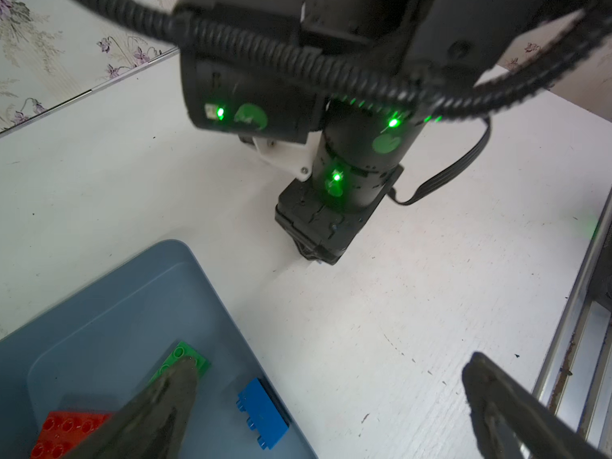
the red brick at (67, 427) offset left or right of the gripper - Left 22.0 centimetres.
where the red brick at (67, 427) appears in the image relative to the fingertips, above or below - Below.
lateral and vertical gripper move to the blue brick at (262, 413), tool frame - Left 5.9 centimetres, then down 15.3 centimetres.
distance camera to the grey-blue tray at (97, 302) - 27.7 centimetres.
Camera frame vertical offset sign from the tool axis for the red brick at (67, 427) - Down.
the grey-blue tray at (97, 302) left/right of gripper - Left.
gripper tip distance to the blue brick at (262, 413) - 17.7 centimetres.
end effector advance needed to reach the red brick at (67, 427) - 6.3 centimetres.
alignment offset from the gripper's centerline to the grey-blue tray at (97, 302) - Left 24.1 centimetres, then down 11.3 centimetres.
